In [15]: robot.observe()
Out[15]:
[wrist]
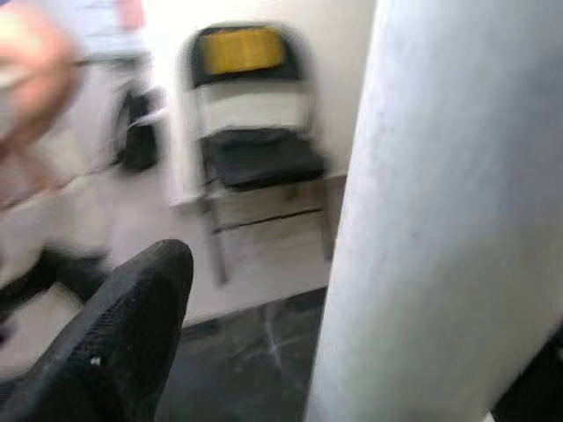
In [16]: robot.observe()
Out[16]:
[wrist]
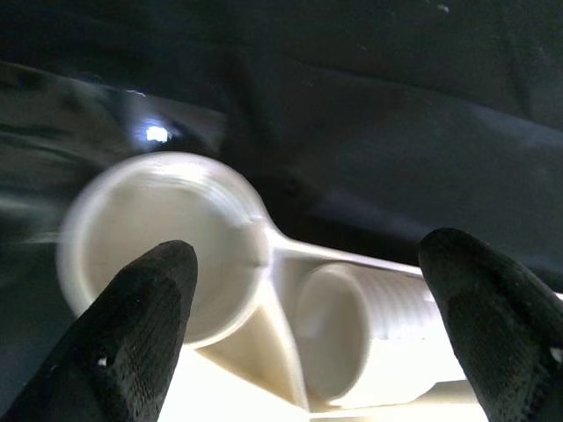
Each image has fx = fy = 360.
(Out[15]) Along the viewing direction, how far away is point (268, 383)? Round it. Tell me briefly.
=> 0.20 meters, roughly.
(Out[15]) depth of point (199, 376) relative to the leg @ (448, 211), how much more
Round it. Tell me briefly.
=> 0.16 meters more distance.
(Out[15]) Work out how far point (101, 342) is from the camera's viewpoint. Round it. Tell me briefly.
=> Somewhere near 0.06 meters.
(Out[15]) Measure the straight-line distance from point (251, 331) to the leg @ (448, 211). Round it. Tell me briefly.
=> About 0.20 meters.
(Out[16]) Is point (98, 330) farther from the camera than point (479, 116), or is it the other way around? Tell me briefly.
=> Looks like point (479, 116).
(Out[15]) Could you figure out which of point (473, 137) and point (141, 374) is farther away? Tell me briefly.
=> Point (141, 374) is the farther one.
